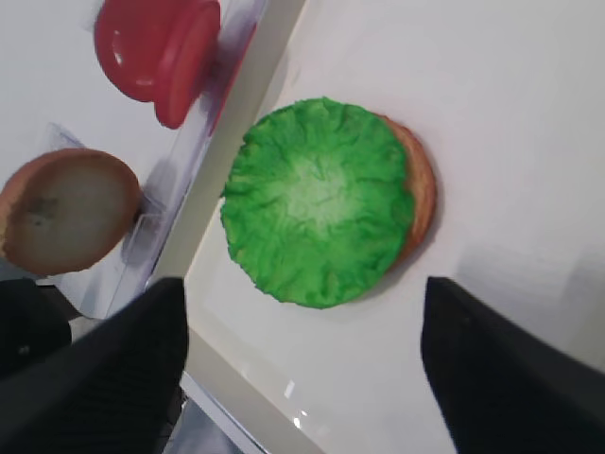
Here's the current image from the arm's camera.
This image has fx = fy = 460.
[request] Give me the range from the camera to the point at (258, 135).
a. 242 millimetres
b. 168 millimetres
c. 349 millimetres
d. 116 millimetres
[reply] a
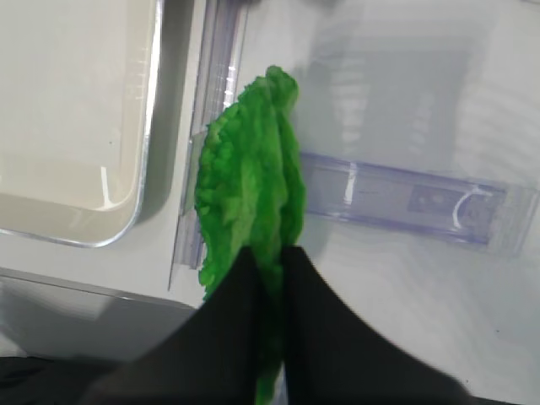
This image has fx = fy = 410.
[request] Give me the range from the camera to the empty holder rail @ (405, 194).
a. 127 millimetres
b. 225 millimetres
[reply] b
